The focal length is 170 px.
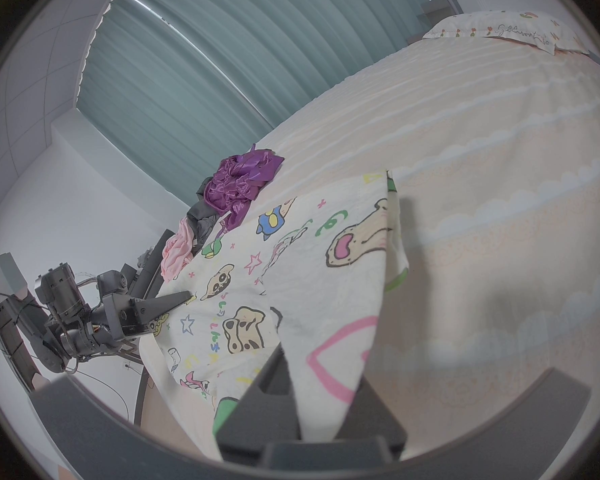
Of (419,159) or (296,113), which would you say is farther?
(296,113)

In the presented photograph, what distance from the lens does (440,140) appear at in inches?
5.19

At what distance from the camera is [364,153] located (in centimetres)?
20.4

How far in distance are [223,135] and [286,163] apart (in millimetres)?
1450

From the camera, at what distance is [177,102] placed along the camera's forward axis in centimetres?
112.9

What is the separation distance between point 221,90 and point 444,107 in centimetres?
164.4

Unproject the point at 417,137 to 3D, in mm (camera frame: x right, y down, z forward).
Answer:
(133, -116, 155)

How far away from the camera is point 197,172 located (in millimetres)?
1737

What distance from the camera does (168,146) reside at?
4.846ft

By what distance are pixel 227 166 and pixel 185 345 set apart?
1.794 feet

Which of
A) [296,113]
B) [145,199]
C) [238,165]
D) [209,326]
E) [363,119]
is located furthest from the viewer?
[145,199]

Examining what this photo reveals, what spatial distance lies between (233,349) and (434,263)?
0.136 metres

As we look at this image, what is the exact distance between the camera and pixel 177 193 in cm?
199.2

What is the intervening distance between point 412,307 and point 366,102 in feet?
1.396

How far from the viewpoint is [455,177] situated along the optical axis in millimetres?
106

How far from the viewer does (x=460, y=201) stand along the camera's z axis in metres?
0.095

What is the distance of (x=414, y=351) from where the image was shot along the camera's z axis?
0.069 m

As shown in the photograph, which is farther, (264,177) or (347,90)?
(347,90)

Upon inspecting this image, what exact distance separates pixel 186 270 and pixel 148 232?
2.400 m

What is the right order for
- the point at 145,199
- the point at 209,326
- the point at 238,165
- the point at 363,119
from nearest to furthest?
the point at 209,326
the point at 363,119
the point at 238,165
the point at 145,199

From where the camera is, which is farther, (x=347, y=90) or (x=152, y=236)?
(x=152, y=236)

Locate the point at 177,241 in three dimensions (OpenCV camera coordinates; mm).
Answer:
(-364, 6, 458)

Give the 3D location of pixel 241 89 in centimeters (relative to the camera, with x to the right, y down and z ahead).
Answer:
(-47.7, -120.4, 109.3)
